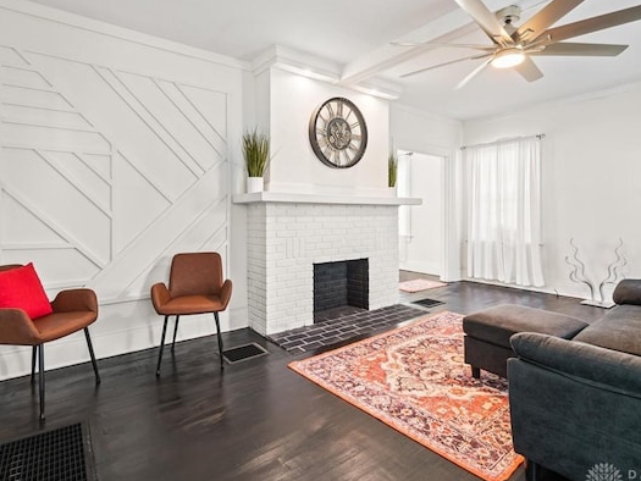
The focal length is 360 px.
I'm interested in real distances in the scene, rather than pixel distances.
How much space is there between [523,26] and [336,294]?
135 inches

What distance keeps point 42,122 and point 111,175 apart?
0.60 metres

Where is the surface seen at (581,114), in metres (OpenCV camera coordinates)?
(3.69, -1.78, 4.99)

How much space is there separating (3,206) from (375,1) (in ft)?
10.6

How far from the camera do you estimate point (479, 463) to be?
1767mm

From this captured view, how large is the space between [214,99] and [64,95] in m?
1.28

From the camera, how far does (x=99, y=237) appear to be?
317cm

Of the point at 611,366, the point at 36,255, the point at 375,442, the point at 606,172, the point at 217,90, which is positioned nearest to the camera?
the point at 611,366

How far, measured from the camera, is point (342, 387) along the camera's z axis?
2558 mm

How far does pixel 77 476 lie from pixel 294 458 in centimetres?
102

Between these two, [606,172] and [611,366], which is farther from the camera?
[606,172]

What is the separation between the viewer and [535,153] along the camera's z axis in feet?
17.8

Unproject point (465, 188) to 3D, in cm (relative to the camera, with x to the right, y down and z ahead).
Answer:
(263, -94, 647)

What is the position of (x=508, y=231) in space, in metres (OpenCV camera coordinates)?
(3.04, -0.15, 5.77)

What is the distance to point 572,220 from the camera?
203 inches

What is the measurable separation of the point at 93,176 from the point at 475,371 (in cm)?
344

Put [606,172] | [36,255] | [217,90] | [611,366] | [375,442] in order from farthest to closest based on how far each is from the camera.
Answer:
[606,172]
[217,90]
[36,255]
[375,442]
[611,366]

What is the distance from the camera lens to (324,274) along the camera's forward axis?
182 inches

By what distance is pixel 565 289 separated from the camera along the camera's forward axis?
17.3 feet

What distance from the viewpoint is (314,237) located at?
13.3 ft

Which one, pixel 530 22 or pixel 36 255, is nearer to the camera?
pixel 530 22

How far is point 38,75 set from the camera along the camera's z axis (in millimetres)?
2899
